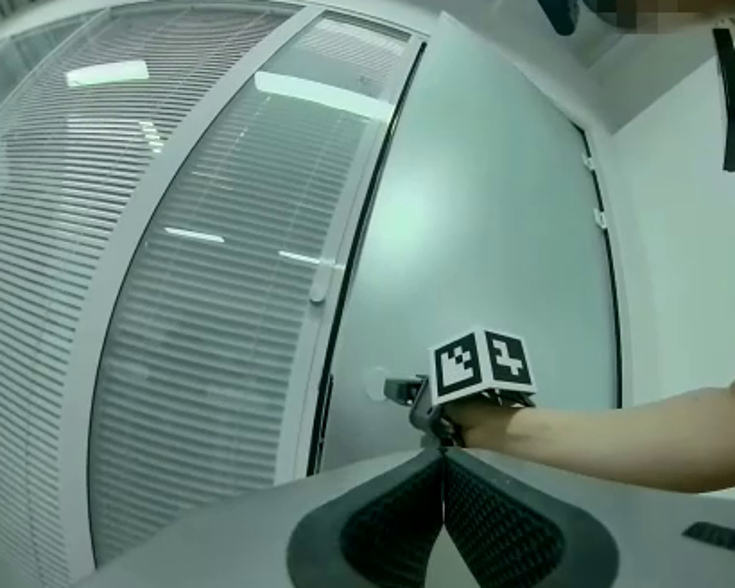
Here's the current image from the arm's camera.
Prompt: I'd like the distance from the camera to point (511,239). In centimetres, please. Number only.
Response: 64.2

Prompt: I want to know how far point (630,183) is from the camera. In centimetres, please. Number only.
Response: 85.0

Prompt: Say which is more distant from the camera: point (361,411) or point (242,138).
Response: point (242,138)

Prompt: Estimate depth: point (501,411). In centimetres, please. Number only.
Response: 21.2

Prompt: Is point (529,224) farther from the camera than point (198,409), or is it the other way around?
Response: point (529,224)

